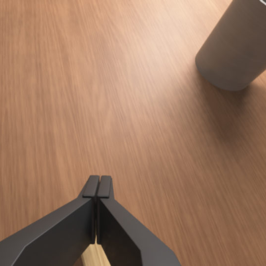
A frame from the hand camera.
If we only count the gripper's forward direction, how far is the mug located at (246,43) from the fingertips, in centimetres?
10.1 cm
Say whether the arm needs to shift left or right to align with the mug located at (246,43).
Right
